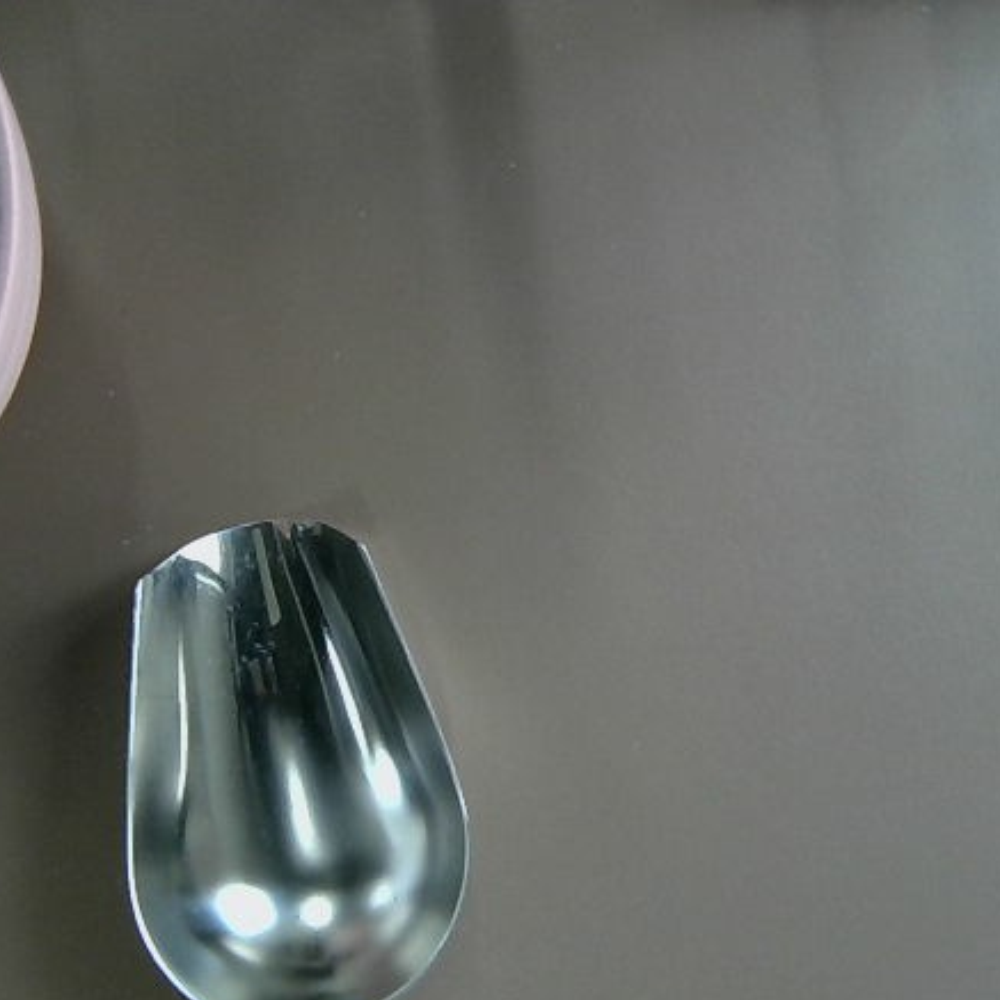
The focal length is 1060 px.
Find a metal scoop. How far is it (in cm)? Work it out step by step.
Location: (296, 813)
Edges: (129, 810), (463, 810)
Size in pixels = 463 − 129 = 334 px
Physical size ≈ 9.6 cm
Depth = focal length × physical size / size in pixels = 1060 × 9.6 / 334 = 30.5 cm
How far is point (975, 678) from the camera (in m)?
0.36
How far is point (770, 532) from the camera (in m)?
0.36
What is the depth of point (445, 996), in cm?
35.0
